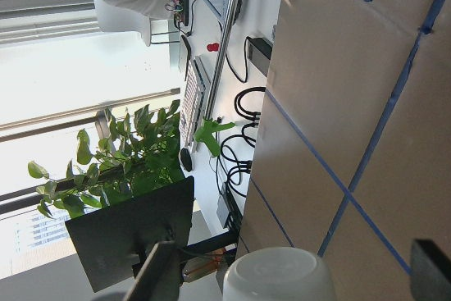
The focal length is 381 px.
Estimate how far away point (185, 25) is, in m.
1.198
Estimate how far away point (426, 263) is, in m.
0.131
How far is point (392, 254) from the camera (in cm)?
46.5
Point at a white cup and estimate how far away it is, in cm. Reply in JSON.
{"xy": [279, 279], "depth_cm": 19.3}
